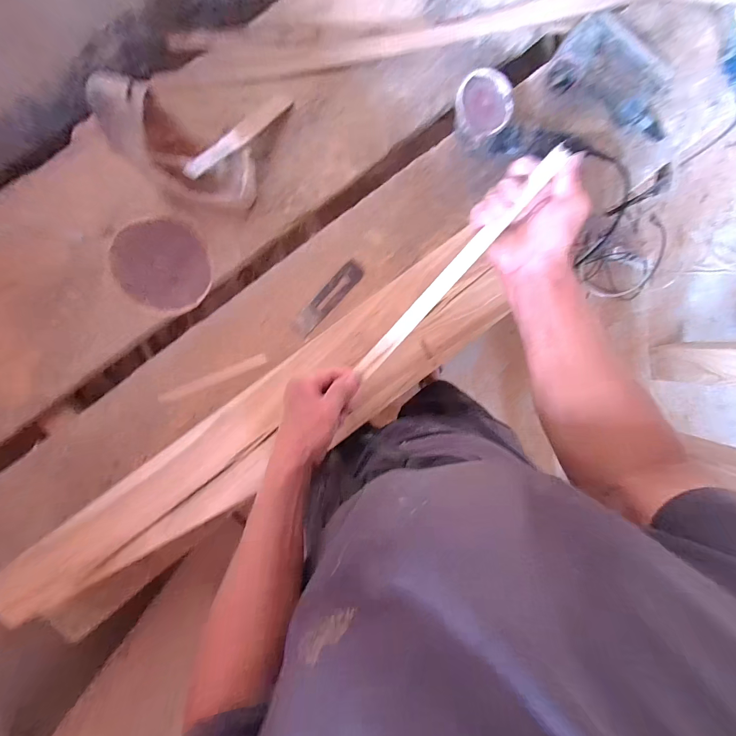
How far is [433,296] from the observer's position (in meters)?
0.376

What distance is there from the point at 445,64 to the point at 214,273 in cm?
59.0

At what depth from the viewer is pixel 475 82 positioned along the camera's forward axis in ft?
1.690

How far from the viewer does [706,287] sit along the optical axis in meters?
1.534

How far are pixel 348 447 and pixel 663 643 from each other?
15.59 inches

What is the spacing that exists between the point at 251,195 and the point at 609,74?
2.418 ft

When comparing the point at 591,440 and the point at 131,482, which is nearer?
the point at 591,440

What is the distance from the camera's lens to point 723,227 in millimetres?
1517

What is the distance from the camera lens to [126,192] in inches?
24.18

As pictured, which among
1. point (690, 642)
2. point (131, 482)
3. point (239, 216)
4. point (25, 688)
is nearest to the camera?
point (690, 642)

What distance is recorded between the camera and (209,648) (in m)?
0.276

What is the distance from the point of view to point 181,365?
0.620m

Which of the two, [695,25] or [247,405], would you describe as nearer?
[247,405]

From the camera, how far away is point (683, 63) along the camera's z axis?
68.6cm

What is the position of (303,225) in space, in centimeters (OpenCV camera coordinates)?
(-12.3, -27.4, 62.5)

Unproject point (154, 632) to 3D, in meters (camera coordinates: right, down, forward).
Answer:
(-0.593, 0.732, 0.904)

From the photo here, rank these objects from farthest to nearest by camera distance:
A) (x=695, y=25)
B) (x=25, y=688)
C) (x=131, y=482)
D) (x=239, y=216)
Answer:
(x=25, y=688) → (x=695, y=25) → (x=239, y=216) → (x=131, y=482)

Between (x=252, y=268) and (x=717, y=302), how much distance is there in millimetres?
2059

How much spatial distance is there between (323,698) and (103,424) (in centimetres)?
65.8

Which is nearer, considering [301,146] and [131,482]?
[131,482]

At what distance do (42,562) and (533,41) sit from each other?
1238 mm

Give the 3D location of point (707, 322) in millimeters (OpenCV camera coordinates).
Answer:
(1629, -219, 1567)

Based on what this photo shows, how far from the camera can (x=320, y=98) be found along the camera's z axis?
580mm
